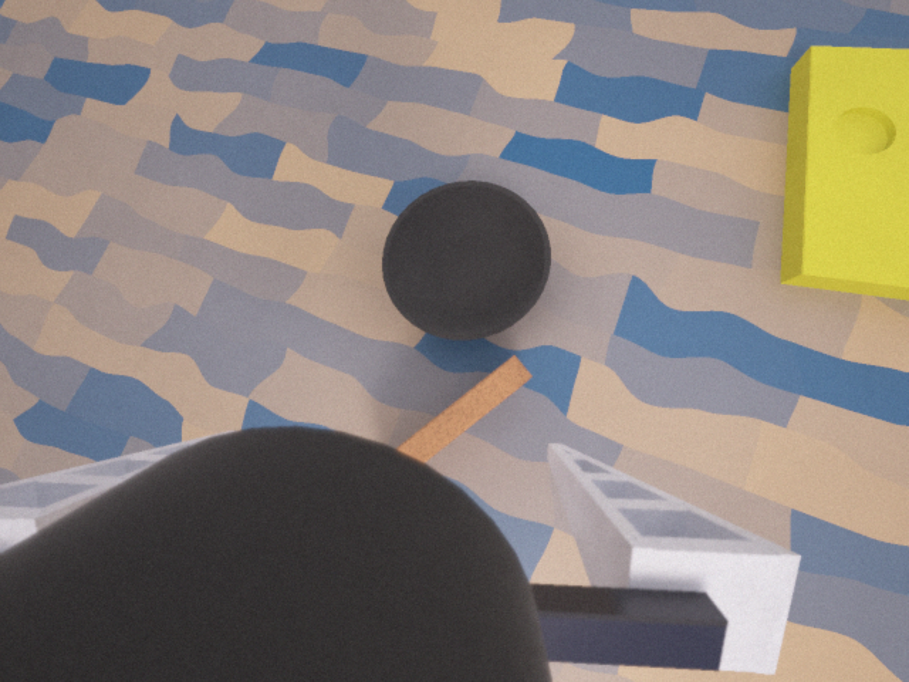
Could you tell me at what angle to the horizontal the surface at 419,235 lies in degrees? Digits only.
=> 50
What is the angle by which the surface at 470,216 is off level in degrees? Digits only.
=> 46
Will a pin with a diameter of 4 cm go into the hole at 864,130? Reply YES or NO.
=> NO.
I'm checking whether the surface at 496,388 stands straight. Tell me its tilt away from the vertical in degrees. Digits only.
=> 90
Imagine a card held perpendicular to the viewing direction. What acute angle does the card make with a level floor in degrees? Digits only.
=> 13
